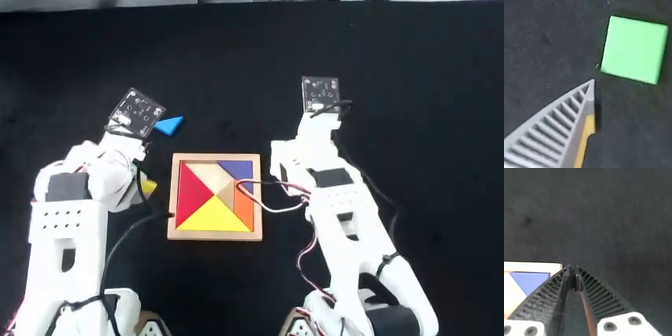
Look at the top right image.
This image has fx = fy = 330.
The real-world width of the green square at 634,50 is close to 3.6 cm.
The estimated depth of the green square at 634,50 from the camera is 19.4 cm.
